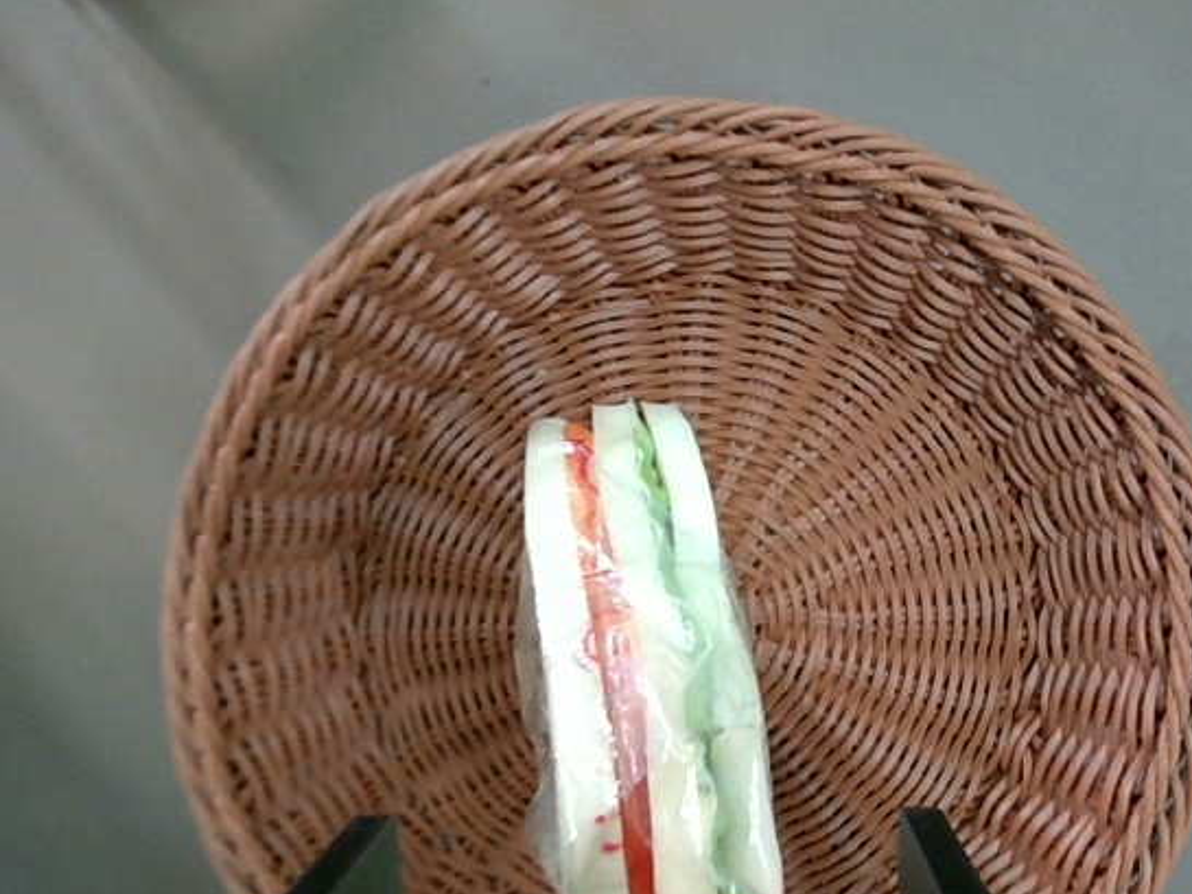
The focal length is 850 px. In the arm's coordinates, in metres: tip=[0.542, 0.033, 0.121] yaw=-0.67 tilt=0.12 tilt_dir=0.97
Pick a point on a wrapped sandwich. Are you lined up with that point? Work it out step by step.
Wrapped sandwich: pixel (641, 707)
Where the gripper would land: (649, 758)
Error right in the picture ≈ -0.003 m
Error up in the picture ≈ 0.008 m
Picture right, in the arm's axes = (cos(yaw), sin(yaw)) = (cos(-0.67), sin(-0.67)) = (0.784, -0.621)
Picture up, in the arm's axes = (-sin(yaw), cos(yaw)) = (0.621, 0.784)
Move = error right × picture right + error up × picture up = -0.003 × (0.784, -0.621) + 0.008 × (0.621, 0.784) = (0.003, 0.008) m
New position = tip + move = (0.542, 0.033) + (0.003, 0.008) = (0.545, 0.041) m
Distance to move = √(0.003² + 0.008²) = 0.009 m
Lined up (within 0.02 m)? 0.009 < 0.02, so yes
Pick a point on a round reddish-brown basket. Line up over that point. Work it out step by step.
Round reddish-brown basket: pixel (983, 501)
Where the gripper would land: (649, 758)
Error right in the picture ≈ 0.101 m
Error up in the picture ≈ 0.050 m
Picture right, in the arm's axes = (cos(yaw), sin(yaw)) = (cos(-0.67), sin(-0.67)) = (0.784, -0.621)
Picture up, in the arm's axes = (-sin(yaw), cos(yaw)) = (0.621, 0.784)
Move = error right × picture right + error up × picture up = 0.101 × (0.784, -0.621) + 0.050 × (0.621, 0.784) = (0.110, -0.024) m
New position = tip + move = (0.542, 0.033) + (0.110, -0.024) = (0.652, 0.009) m
Distance to move = √(0.110² + (-0.024)²) = 0.113 m
Lined up before the move (within 0.02 m)? 0.113 ≥ 0.02, so no
